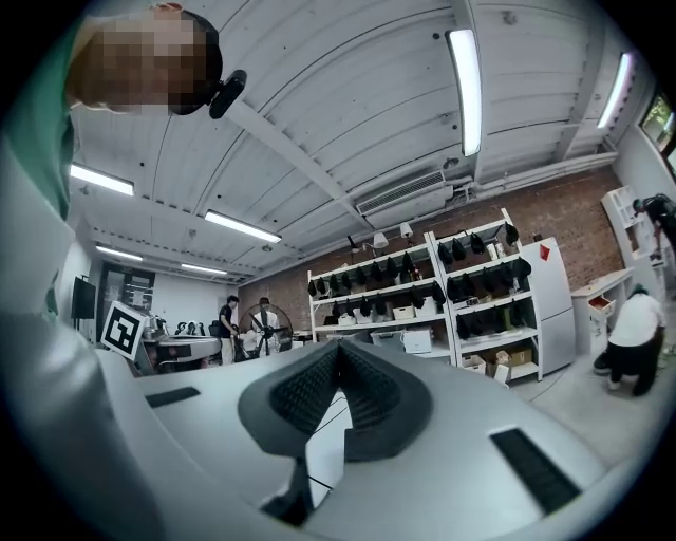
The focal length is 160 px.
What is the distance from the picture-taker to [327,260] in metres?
3.822

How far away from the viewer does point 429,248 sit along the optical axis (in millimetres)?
1872

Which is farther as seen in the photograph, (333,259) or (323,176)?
(333,259)

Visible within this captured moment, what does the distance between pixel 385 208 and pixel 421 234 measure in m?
0.862

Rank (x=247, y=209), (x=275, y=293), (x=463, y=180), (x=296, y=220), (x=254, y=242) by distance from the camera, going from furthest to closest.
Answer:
(x=275, y=293)
(x=254, y=242)
(x=296, y=220)
(x=247, y=209)
(x=463, y=180)

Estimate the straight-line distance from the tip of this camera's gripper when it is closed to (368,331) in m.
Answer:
2.862

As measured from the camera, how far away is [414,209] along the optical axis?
2441 mm

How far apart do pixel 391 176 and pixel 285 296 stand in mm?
4022

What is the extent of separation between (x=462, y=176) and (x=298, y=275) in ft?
14.088

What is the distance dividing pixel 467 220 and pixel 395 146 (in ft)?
5.703

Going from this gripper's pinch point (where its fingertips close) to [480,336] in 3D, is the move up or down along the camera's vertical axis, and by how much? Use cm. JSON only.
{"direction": "down", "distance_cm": 79.2}

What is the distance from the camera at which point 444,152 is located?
1.639 meters

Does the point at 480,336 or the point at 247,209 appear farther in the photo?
the point at 247,209

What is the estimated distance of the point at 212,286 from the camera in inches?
208.19

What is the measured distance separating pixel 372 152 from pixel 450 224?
70.39 inches

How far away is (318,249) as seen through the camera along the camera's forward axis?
4017mm

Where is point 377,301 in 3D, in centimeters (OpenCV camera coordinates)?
(50.9, 47.7, 205.9)

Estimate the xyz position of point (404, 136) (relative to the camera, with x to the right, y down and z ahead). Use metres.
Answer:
(0.778, -1.554, 1.531)

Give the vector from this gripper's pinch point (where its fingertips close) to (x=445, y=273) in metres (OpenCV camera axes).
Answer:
(1.284, 0.035, 1.610)

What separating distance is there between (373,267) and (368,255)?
0.708 metres

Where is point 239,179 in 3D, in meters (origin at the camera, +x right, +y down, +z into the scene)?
(-1.406, -1.221, 1.863)

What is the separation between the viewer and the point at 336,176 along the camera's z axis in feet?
7.010

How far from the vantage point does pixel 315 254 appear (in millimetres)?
3987

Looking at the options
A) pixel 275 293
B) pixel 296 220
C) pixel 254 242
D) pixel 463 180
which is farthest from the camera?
pixel 275 293

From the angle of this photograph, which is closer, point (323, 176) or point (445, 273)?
point (445, 273)

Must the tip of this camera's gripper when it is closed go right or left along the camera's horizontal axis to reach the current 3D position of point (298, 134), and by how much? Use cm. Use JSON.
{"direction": "left", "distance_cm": 44.4}

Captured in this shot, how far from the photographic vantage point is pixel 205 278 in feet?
15.989
